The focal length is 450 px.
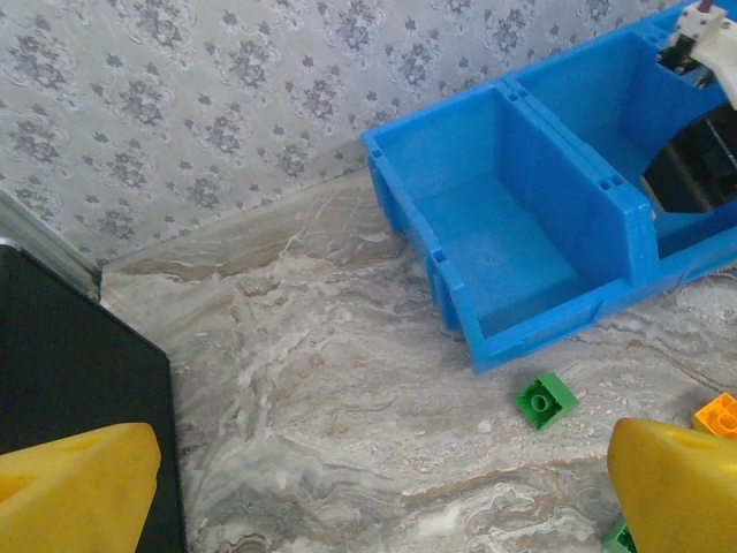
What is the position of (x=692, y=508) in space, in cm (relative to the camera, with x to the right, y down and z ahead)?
(4.9, 3.6, 6.9)

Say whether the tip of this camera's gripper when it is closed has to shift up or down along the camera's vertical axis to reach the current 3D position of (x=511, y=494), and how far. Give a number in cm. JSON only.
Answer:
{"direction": "down", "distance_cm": 13.2}

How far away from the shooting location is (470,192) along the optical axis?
0.514 meters

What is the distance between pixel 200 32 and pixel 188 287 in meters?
0.270

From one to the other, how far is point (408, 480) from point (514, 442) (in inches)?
3.58

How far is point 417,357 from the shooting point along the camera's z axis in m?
0.422

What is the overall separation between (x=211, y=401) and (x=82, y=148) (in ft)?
0.991

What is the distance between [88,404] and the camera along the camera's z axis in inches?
12.19

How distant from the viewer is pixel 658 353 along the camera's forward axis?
38.1cm

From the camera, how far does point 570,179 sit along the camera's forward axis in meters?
0.382

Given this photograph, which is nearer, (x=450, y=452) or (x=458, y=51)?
(x=450, y=452)

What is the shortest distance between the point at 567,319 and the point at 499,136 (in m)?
0.218

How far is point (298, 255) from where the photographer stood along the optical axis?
52.2 centimetres

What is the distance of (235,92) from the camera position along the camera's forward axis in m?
0.479

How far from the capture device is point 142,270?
0.558 meters

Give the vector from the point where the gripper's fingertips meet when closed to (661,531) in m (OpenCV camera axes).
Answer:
(0.048, 0.009, -0.016)

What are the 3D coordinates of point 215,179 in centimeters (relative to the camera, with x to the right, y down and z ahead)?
(-19.4, -12.0, 55.3)

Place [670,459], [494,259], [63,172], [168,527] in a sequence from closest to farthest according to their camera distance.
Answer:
[670,459], [168,527], [494,259], [63,172]

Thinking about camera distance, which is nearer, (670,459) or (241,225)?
(670,459)

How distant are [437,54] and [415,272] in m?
0.254

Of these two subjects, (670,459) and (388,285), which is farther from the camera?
(388,285)

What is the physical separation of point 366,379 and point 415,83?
348mm

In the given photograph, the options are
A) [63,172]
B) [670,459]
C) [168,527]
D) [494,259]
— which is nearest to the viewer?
[670,459]

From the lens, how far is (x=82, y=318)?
0.342 meters

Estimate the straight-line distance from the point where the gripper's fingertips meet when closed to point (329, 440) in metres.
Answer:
0.323

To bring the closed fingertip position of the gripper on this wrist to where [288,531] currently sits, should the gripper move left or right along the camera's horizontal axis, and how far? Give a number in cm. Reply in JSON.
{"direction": "left", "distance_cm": 7.0}

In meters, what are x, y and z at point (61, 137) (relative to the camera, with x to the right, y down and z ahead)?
(-0.323, -0.144, 0.461)
